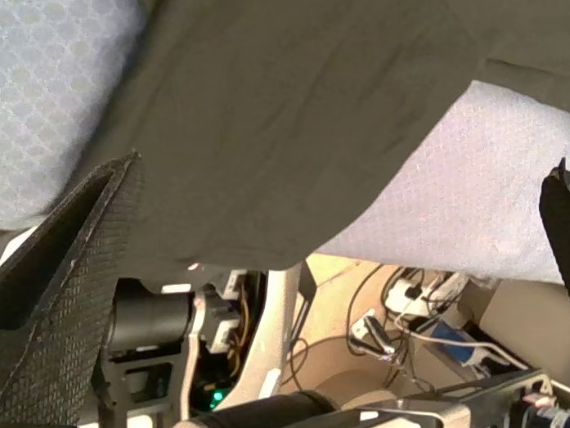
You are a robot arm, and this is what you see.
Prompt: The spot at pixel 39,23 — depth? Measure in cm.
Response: Around 19 cm.

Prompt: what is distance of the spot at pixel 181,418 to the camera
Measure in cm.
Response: Around 78 cm.

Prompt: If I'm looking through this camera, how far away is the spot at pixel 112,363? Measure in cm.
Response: Around 73 cm.

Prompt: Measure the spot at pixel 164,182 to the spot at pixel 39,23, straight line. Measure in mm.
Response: Around 87 mm.

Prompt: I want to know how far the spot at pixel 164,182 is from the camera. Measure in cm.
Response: Around 25 cm.

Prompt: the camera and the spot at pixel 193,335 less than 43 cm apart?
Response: Nope.

